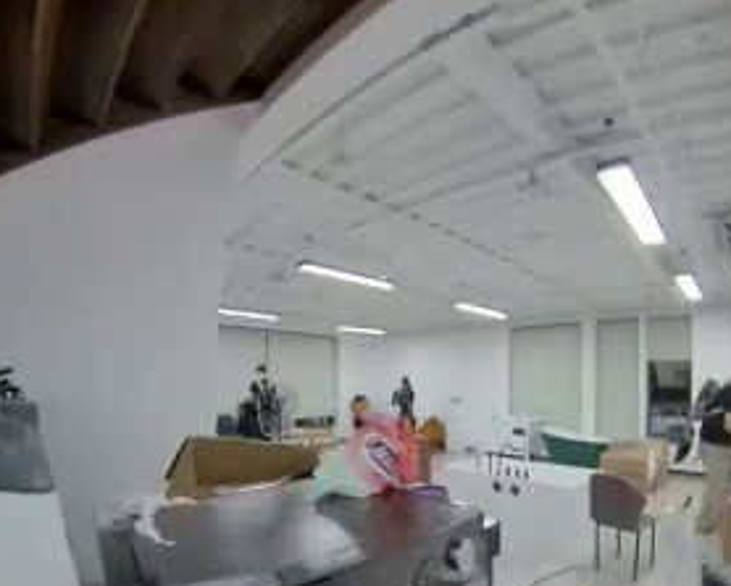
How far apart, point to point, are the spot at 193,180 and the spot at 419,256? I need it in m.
Somewhere around 2.86m.

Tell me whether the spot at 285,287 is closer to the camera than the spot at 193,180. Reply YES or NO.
NO.

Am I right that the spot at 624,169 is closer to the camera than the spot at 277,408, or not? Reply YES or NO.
YES.

